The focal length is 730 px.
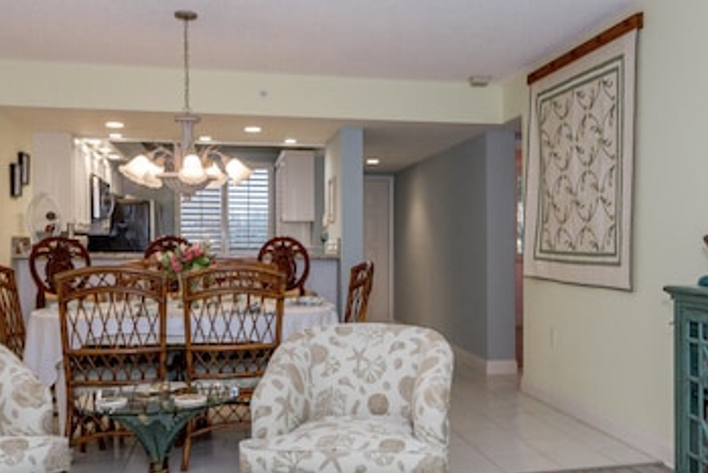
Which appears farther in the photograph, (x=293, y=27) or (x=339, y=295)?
(x=339, y=295)

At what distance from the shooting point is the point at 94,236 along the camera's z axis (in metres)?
8.97

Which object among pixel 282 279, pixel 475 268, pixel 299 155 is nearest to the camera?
pixel 282 279

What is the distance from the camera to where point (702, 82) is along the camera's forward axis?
3.45 metres

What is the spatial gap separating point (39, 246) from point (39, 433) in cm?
247

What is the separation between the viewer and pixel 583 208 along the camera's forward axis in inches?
178

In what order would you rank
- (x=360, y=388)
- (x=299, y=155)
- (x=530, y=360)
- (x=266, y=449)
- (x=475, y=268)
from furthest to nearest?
(x=299, y=155)
(x=475, y=268)
(x=530, y=360)
(x=360, y=388)
(x=266, y=449)

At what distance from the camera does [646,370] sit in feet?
12.7

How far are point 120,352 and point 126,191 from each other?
22.2ft

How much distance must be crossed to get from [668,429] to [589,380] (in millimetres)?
901

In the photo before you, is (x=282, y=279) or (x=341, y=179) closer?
(x=282, y=279)

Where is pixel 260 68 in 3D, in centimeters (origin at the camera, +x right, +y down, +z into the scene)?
(-68, -123, 551)

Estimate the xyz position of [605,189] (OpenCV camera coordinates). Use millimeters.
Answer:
(1481, -274, 4238)

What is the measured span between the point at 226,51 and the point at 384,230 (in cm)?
533

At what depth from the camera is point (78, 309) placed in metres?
3.86

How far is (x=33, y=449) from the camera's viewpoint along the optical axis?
2465 millimetres

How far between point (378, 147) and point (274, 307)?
3870mm

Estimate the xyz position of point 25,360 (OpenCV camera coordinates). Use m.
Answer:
(-1.69, 0.64, 3.88)

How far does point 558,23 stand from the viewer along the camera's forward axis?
4.36 meters

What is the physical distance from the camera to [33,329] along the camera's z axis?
3.88 metres

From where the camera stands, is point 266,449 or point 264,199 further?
point 264,199

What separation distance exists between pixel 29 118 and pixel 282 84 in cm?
206

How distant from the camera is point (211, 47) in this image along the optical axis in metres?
4.97
